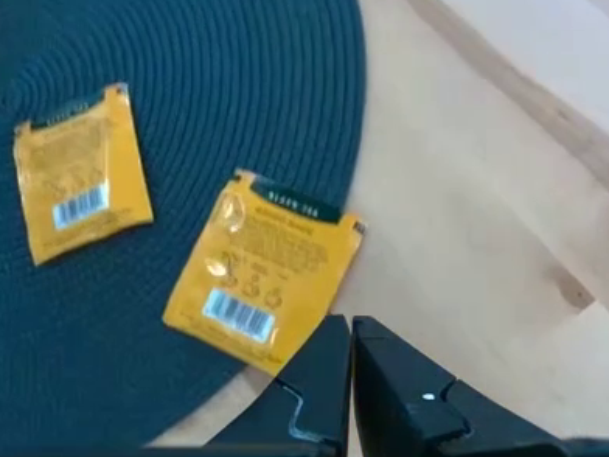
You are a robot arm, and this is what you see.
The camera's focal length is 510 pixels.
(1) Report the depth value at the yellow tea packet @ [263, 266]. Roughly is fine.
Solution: Around 21cm.
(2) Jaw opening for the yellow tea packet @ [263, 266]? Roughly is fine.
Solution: Something like 7cm.
